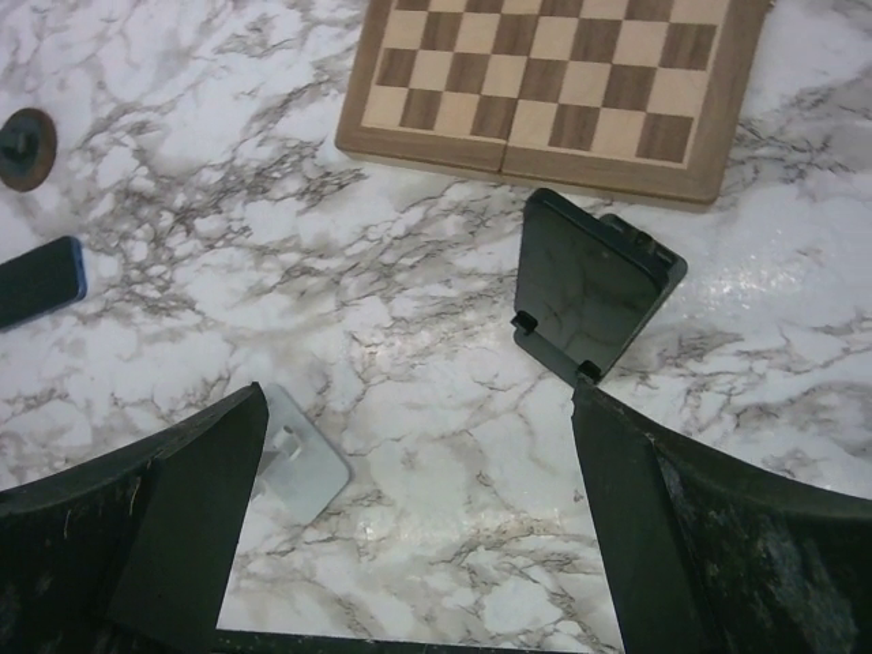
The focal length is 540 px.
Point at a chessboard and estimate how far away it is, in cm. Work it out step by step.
Position in the image: (589, 94)
Edges: (356, 59), (741, 102)
Size in the image = sqrt((741 - 356)^2 + (102 - 59)^2) = 387 px
Physical size: about 28.3 cm
Distance = focal length * physical size / size in the image = 540 * 28.3 / 387 = 39.5 cm
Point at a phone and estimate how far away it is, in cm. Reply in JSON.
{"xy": [44, 279], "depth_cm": 55.8}
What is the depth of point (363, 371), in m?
0.438
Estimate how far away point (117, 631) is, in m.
0.083
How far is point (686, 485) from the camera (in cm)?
8.0
